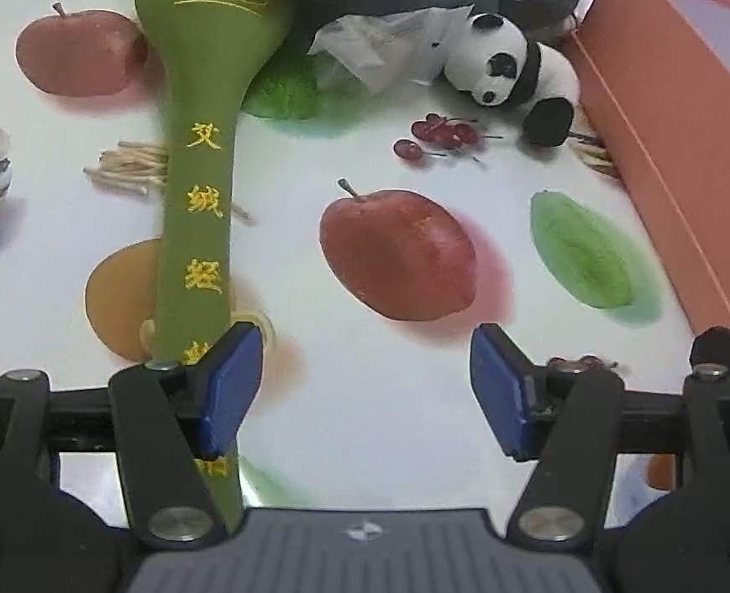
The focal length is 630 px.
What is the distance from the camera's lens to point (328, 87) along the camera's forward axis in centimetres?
37.3

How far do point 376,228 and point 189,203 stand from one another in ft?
0.350

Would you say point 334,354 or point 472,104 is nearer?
point 334,354

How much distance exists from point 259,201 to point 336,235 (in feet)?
0.141

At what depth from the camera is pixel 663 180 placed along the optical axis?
38.5cm

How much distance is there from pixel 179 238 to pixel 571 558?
0.218 metres

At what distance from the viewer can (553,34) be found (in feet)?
1.623

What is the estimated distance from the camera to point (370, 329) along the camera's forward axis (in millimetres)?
289

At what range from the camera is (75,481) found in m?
0.206

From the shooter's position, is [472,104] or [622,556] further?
[472,104]

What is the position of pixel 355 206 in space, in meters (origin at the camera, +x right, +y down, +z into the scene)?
(-0.005, -0.048, 0.331)

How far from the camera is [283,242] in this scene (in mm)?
304

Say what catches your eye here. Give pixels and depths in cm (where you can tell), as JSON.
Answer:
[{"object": "fruit-print cloth", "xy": [411, 420], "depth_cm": 26.7}, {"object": "long green plush hammer", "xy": [199, 168], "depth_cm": 26.9}, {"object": "clear plastic bag", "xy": [377, 42]}, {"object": "pink box", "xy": [705, 168], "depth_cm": 35.0}, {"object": "small panda plush", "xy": [507, 71], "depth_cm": 37.7}]

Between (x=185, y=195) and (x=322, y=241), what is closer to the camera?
(x=185, y=195)

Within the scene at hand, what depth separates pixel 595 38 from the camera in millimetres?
458

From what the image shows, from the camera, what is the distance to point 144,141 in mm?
309

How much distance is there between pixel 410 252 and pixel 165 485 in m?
0.261

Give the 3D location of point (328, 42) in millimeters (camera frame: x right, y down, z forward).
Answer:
(-21, -142, 333)
